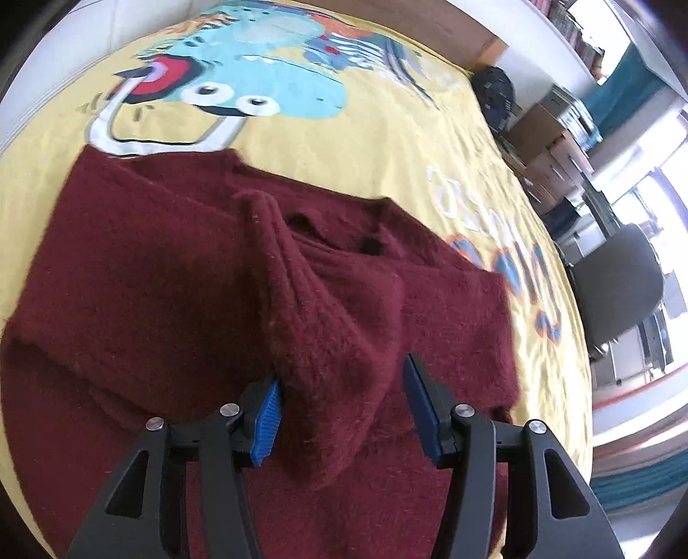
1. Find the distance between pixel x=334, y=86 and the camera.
42.5 centimeters
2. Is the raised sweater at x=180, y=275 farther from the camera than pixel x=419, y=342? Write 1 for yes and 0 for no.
0
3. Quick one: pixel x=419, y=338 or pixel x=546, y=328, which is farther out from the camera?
pixel x=546, y=328
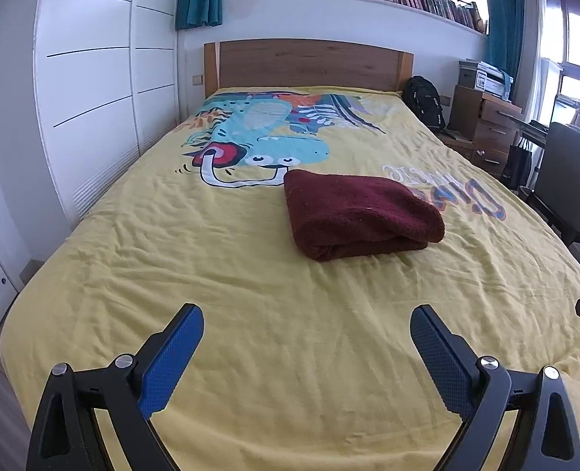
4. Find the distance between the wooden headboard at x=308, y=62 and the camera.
158.4 centimeters
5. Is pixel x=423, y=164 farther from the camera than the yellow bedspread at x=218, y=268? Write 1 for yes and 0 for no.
1
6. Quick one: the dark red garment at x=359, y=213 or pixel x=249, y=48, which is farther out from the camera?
pixel x=249, y=48
